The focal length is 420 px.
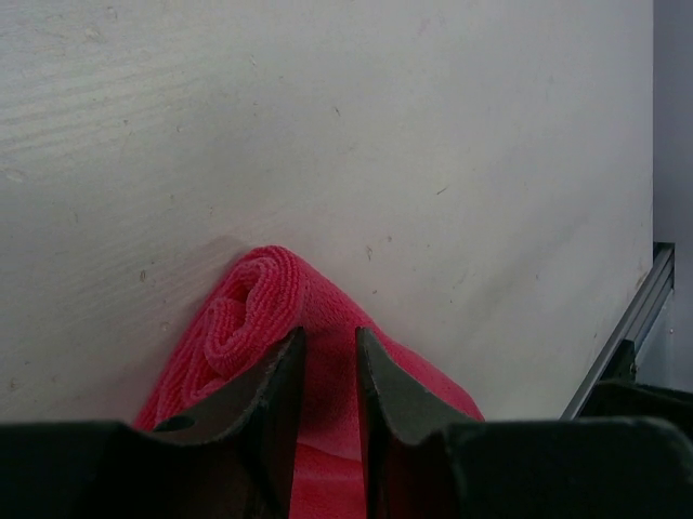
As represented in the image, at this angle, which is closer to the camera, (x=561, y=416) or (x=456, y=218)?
(x=456, y=218)

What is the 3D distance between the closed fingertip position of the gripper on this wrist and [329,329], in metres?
0.003

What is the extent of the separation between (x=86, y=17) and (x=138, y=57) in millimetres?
15

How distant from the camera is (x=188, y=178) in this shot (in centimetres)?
14.1

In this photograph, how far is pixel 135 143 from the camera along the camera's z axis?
0.129 m

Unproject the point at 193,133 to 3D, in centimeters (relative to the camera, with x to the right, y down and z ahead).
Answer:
(-5.4, -4.3, 14.0)

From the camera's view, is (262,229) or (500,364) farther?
(500,364)

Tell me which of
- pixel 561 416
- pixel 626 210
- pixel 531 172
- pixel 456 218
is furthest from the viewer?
pixel 626 210

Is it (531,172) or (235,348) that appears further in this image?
(531,172)

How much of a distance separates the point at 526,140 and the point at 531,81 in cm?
3.9

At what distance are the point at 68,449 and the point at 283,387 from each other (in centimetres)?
7.0

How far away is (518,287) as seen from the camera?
0.309 meters

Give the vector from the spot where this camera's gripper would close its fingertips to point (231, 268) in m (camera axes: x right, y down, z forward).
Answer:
(-0.036, -0.022, 0.006)

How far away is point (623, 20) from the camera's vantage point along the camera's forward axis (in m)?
0.382

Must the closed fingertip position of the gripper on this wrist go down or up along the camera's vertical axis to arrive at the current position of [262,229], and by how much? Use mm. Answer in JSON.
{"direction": "up", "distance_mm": 37}

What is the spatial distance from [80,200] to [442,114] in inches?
6.93

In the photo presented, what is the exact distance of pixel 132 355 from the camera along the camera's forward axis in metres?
0.136

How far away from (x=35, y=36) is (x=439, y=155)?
176 mm

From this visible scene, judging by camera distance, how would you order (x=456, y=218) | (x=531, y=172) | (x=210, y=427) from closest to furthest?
(x=210, y=427) < (x=456, y=218) < (x=531, y=172)

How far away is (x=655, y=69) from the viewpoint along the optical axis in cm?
49.9

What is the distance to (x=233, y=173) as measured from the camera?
5.97 inches

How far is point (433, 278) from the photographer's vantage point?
0.239 meters

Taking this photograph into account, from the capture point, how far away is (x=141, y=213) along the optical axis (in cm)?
13.3

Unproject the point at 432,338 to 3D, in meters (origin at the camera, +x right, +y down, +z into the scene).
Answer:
(0.046, 0.044, 0.245)

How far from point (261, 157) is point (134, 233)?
53mm

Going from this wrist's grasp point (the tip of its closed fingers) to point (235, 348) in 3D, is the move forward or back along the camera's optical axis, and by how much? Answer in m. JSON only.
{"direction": "back", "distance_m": 0.020}

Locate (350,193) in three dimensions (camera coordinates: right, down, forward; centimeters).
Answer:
(-0.2, -3.1, 19.0)
